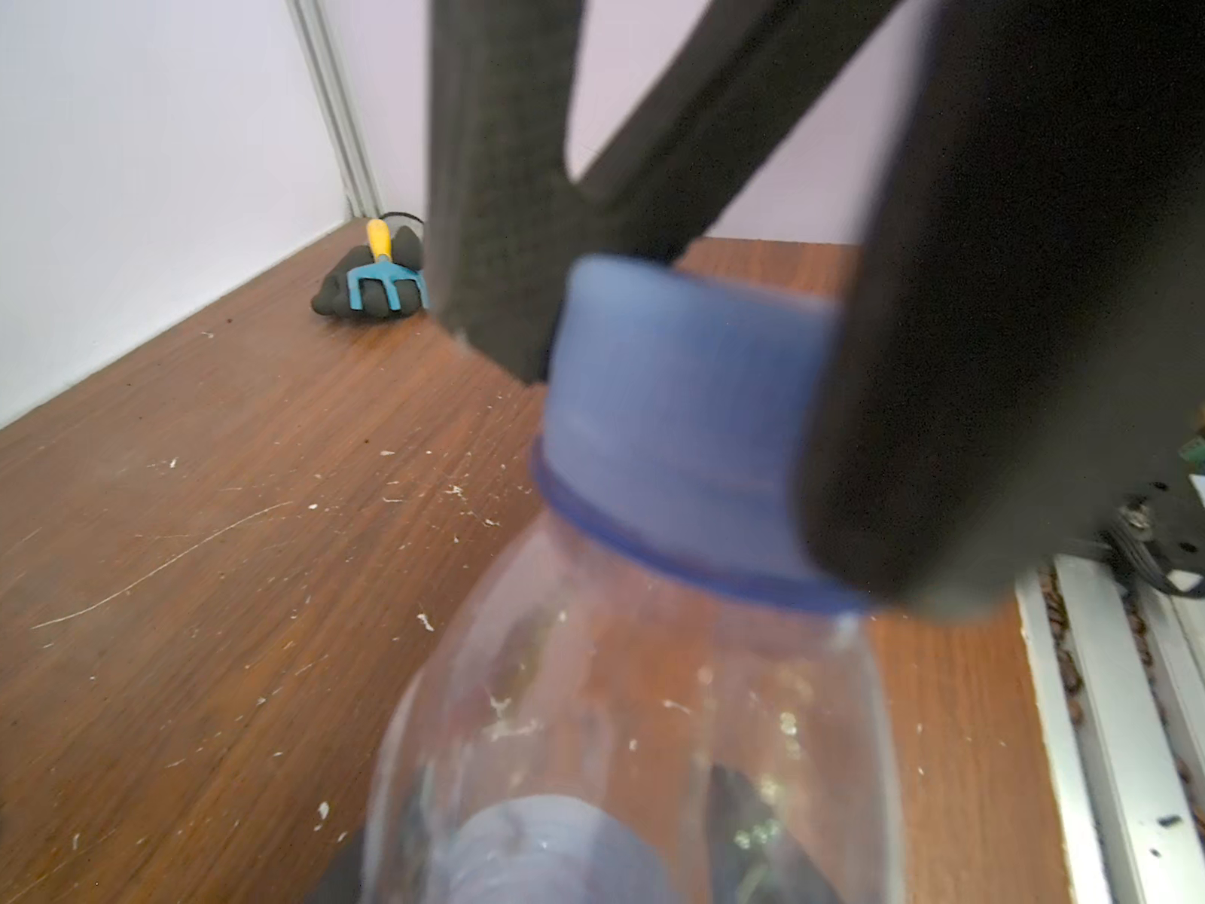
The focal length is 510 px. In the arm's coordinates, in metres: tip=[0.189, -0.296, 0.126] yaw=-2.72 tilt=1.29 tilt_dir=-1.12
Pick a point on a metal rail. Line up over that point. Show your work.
Metal rail: at (1124, 744)
Spot straight below the gripper: below the picture
Gap right in the picture ~ 0.204 m
Gap up in the picture ~ 0.043 m
Picture right, in the arm's axes = (cos(yaw), sin(yaw)) = (cos(-2.72), sin(-2.72)) = (-0.912, -0.409)
Picture up, in the arm's axes = (-sin(yaw), cos(yaw)) = (0.409, -0.912)
Move = gap right * picture right + gap up * picture up = 0.204 * (-0.912, -0.409) + 0.043 * (0.409, -0.912) = (-0.168, -0.123) m
Target = tip + move = (0.189, -0.296) + (-0.168, -0.123) = (0.021, -0.419) m
Distance to move = sqrt((-0.168)**2 + (-0.123)**2) = 0.208 m
Lined up before the move (within 0.02 m)? 0.208 >= 0.02, so no
